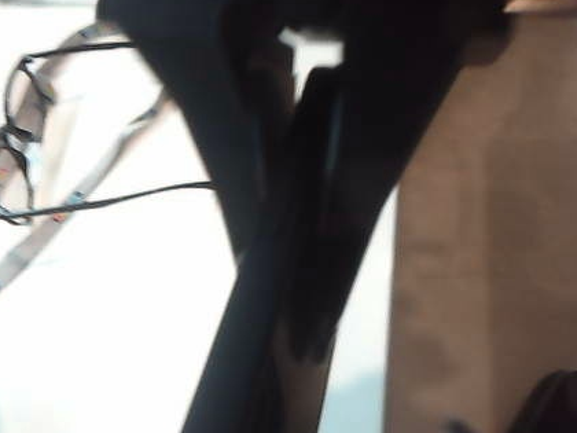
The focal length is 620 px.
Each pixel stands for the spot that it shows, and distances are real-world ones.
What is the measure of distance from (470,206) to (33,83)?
943mm

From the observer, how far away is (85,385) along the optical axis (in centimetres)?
35.2

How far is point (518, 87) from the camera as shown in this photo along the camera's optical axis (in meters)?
1.353

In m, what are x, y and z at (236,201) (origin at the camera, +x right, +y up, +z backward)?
(-0.011, 0.003, -0.134)

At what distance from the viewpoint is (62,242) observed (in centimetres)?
40.5

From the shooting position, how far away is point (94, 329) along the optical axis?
370 mm

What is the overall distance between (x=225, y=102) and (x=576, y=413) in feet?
3.108

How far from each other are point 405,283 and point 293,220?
42.50 inches

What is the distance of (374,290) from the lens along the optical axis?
35.4 centimetres

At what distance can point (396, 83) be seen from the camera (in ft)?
0.368

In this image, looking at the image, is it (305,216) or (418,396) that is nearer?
(305,216)

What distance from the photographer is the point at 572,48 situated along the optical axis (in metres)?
1.383

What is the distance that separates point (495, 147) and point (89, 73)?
986 mm

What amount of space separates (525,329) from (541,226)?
20.7 cm

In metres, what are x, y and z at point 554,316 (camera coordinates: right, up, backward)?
(0.458, -0.173, -1.106)

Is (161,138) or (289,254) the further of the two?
(161,138)

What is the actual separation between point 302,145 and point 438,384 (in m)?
1.024

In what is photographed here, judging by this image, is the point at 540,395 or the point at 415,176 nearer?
the point at 540,395

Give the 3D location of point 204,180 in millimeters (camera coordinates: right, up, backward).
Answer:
(-56, 24, -413)

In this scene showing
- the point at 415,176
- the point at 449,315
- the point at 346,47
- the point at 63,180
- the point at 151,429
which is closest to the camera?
the point at 346,47

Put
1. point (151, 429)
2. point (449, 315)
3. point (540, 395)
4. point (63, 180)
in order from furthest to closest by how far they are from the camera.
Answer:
1. point (449, 315)
2. point (540, 395)
3. point (63, 180)
4. point (151, 429)

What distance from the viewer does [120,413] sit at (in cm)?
34.1

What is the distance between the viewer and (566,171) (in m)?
1.237
